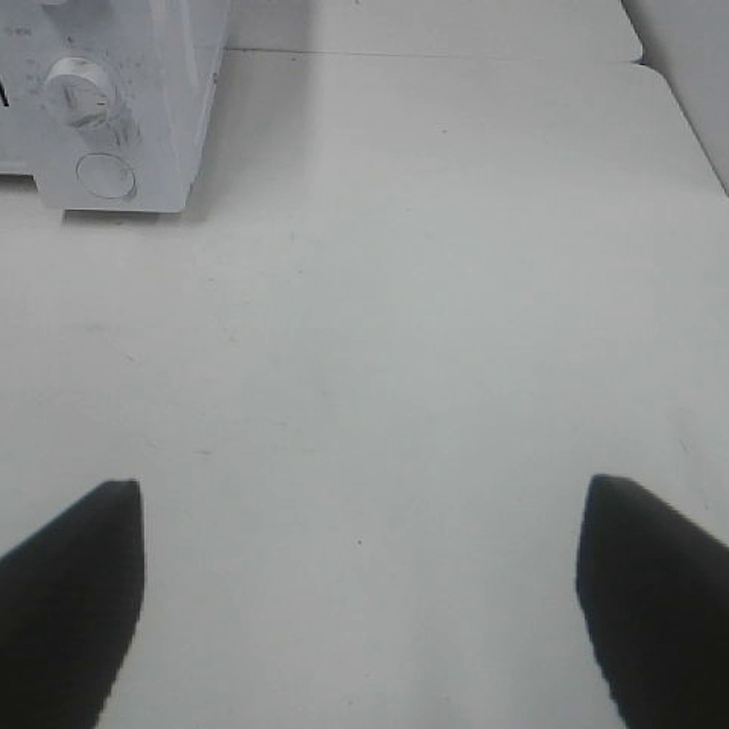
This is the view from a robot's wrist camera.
The sideways correction needed to align the end effector with the microwave at (107, 107) is 13.7 cm to the left.
For the fingertips to be even with the microwave at (107, 107), the arm must advance 35.1 cm.
Aligning the fingers with the microwave at (107, 107), as seen in the wrist camera, takes a vertical move of 3.9 cm up.
